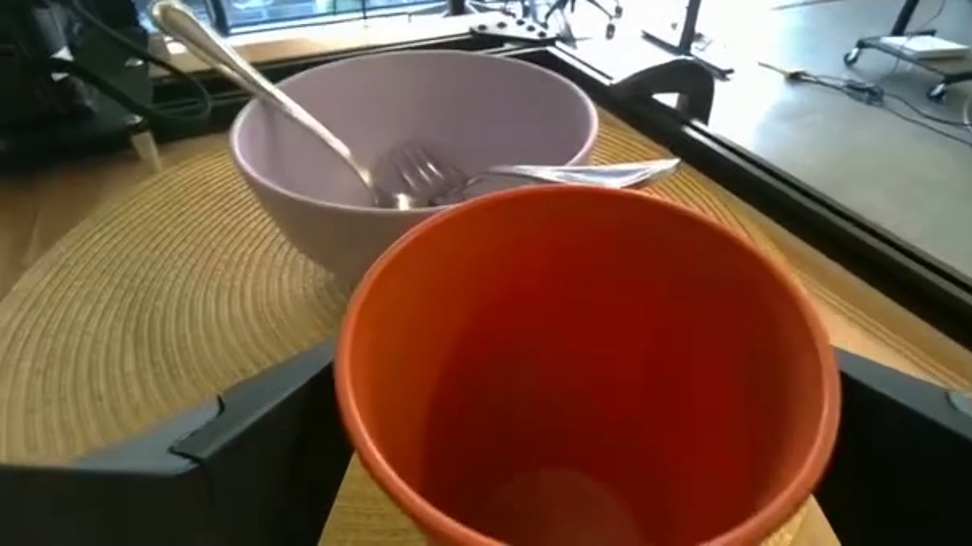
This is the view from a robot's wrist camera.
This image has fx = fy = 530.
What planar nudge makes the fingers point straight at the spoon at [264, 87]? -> left 12.3 centimetres / up 4.6 centimetres
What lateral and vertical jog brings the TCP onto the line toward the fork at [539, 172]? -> left 0.5 centimetres / up 2.0 centimetres
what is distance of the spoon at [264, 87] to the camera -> 22.4 centimetres
